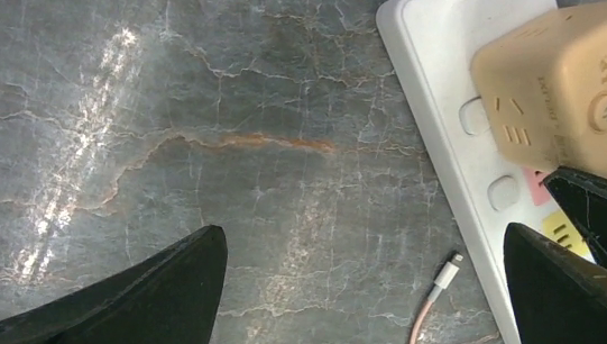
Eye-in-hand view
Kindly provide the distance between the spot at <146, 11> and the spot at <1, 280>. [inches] ~5.0 inches
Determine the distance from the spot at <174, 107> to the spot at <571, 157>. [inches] roughly 6.4 inches
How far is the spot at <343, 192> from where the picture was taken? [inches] 9.5 inches or so.
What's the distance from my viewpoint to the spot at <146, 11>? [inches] I'd estimate 8.2 inches.
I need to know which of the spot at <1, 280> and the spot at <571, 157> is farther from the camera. The spot at <1, 280> sits farther back.
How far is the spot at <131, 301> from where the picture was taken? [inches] Depth: 3.7 inches.
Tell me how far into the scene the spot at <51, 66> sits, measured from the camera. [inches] I'd estimate 8.1 inches.
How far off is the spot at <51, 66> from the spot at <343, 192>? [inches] approx 5.3 inches
